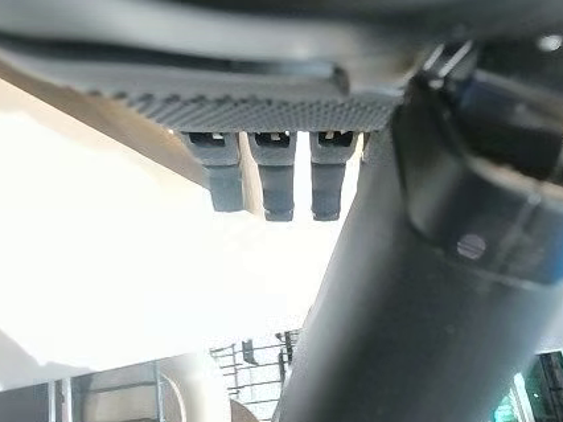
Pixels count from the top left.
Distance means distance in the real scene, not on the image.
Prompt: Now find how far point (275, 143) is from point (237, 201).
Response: 4.9 cm

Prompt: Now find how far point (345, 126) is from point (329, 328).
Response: 4.0 cm

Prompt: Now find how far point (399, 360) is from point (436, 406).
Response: 1.1 cm

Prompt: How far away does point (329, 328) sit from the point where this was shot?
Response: 7.0 cm

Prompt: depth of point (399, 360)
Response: 6.0 cm

